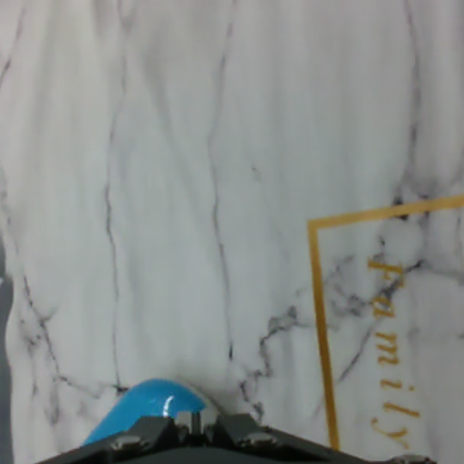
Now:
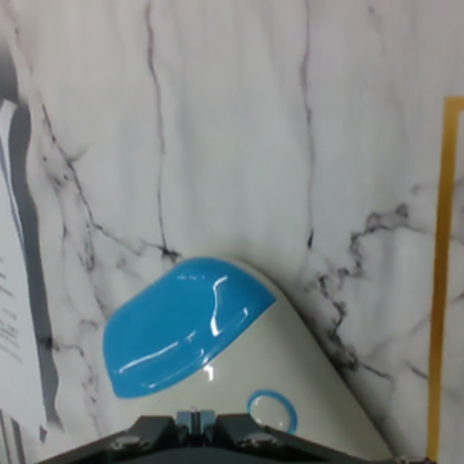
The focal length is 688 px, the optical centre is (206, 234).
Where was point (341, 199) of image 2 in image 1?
[249, 312]
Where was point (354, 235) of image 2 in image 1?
[262, 340]
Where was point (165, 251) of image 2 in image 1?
[119, 388]
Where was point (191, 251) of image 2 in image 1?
[140, 379]
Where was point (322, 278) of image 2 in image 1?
[243, 384]
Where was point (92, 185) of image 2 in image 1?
[59, 340]
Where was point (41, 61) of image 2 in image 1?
[25, 243]
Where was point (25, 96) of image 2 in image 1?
[10, 273]
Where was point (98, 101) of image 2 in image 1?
[67, 267]
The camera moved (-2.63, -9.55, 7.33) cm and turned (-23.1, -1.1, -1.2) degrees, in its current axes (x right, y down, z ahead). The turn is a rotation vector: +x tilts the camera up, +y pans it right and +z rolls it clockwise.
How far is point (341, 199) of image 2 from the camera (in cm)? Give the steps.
Same point in image 1: (249, 312)
Lens distortion: small
With the camera's turn undone = (249, 312) rotated by (23.1, 1.1, 1.2) degrees = (266, 29)
Shift in y = 29 - 199 = -170 px
Pixels from centre = 29 - 234 = -205 px
Depth = (focal length · move down - pixels from centre · move ahead) / shift = (688 · (-9.55) - (-205) · 7.33) / (-170) = (-6570.4 - (-1502.65)) / (-170) = -5067.75 / (-170) = 29.8 cm
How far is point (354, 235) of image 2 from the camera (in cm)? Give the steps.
Same point in image 1: (262, 340)
Lens distortion: small
With the camera's turn undone = (262, 340) rotated by (23.1, 1.1, 1.2) degrees = (277, 59)
Shift in y = 59 - 235 = -176 px
Pixels from centre = 59 - 234 = -175 px
Depth = (focal length · move down - pixels from centre · move ahead) / shift = (688 · (-9.55) - (-175) · 7.33) / (-176) = (-6570.4 - (-1282.75)) / (-176) = -5287.65 / (-176) = 30.0 cm
